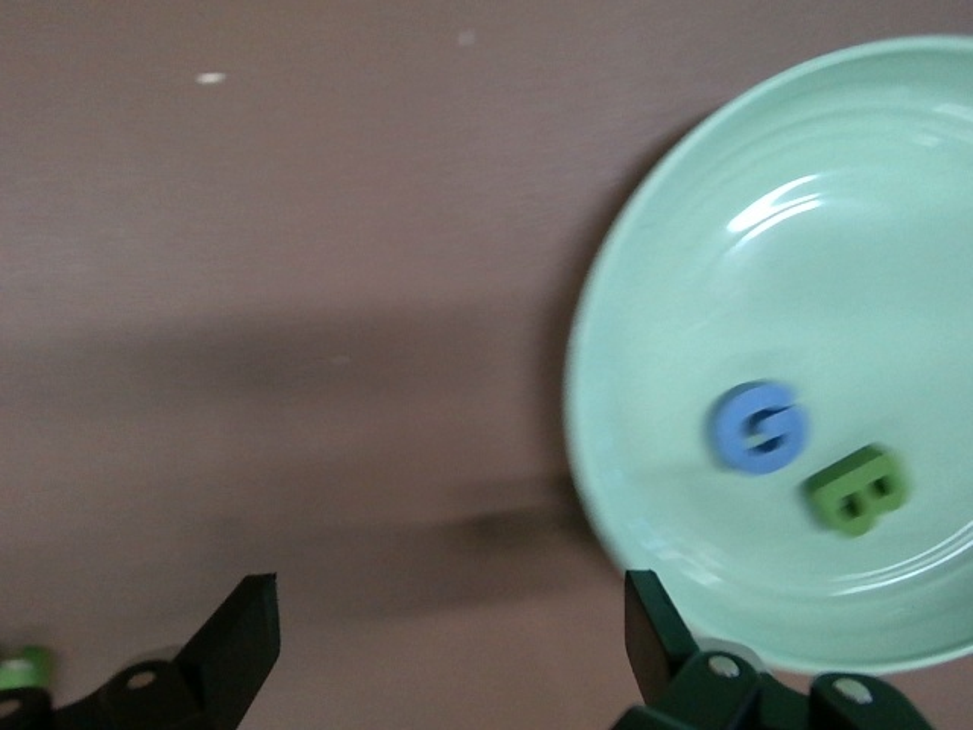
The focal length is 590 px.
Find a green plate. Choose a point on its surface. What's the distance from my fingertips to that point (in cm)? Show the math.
Where the fingertips would meet: at (451, 581), depth ≈ 16.4 cm
Green plate: at (792, 251), depth ≈ 19.1 cm
Ahead = object depth − fingertip depth = 19.1 − 16.4 = 2.7 cm
Right of the fingertips ≈ 11.0 cm
Down from the fingertips ≈ -9.8 cm
Distance = √(ahead² + right² + down²) = √(2.7² + 11.0² + (-9.8)²) = 15.0 cm
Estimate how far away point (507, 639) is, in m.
0.219
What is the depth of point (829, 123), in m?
0.181
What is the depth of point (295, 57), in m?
0.183
